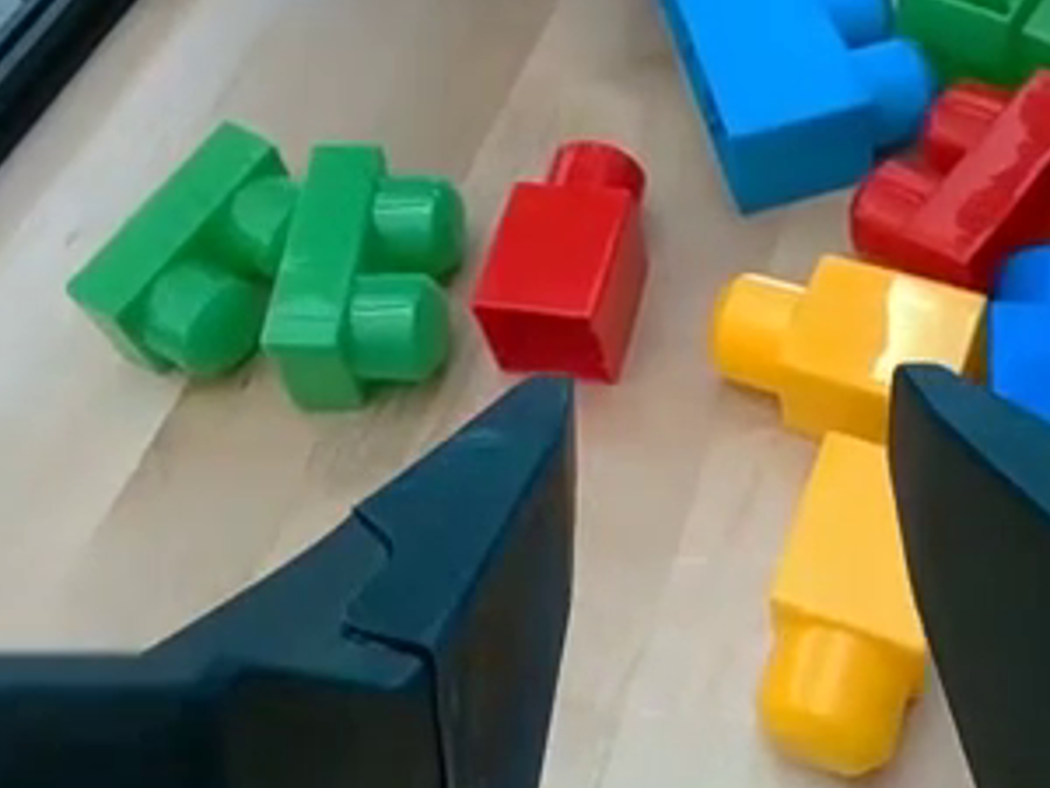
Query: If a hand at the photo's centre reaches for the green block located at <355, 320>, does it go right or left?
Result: left
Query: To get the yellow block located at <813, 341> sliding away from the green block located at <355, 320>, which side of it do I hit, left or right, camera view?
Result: left
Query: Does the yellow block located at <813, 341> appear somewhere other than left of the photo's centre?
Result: yes
